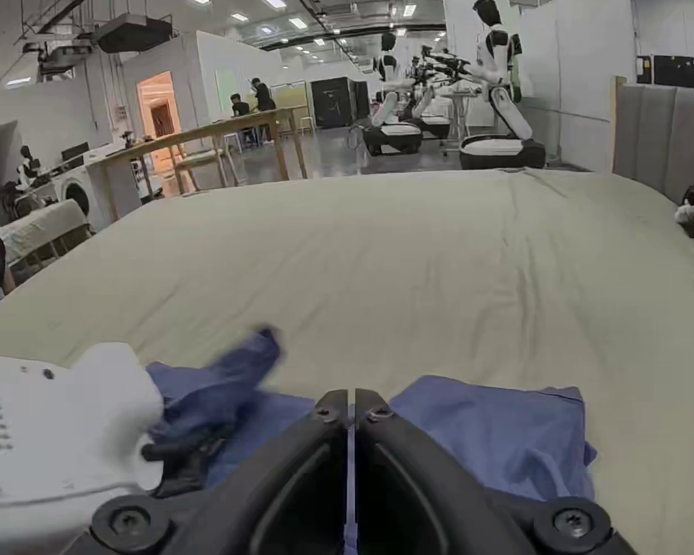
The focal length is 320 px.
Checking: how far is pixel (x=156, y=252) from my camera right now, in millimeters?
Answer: 706 mm
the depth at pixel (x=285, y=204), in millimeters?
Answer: 892 mm
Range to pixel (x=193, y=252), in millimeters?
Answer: 663 mm
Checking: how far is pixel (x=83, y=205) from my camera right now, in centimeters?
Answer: 210.1 cm
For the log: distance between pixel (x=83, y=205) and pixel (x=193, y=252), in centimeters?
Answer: 249.7 cm
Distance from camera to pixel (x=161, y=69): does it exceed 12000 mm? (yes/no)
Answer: No
